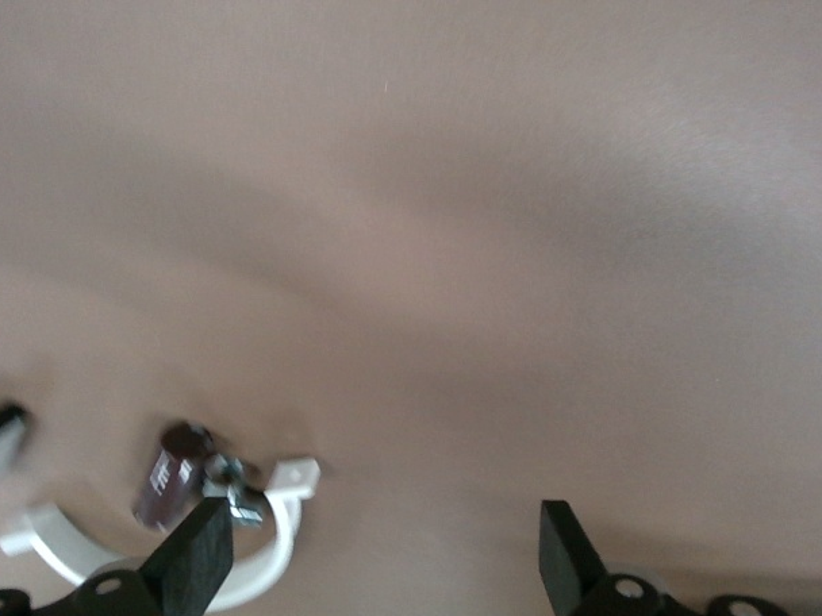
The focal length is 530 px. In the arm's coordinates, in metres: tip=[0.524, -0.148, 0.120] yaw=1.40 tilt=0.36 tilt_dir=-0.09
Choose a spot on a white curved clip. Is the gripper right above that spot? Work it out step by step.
White curved clip: at (45, 532)
Where the gripper would land: (389, 343)
Error right in the picture ≈ -0.216 m
Error up in the picture ≈ -0.118 m
Picture right, in the arm's axes = (cos(yaw), sin(yaw)) = (cos(1.40), sin(1.40)) = (0.170, 0.985)
Picture up, in the arm's axes = (-sin(yaw), cos(yaw)) = (-0.985, 0.170)
Move = error right · picture right + error up · picture up = -0.216 · (0.170, 0.985) + (-0.118) · (-0.985, 0.170) = (0.080, -0.233) m
Target = tip + move = (0.524, -0.148) + (0.080, -0.233) = (0.604, -0.381) m
Length of the move = √(0.080² + (-0.233)²) = 0.246 m
Lined up (within 0.02 m)? 0.246 ≥ 0.02, so no
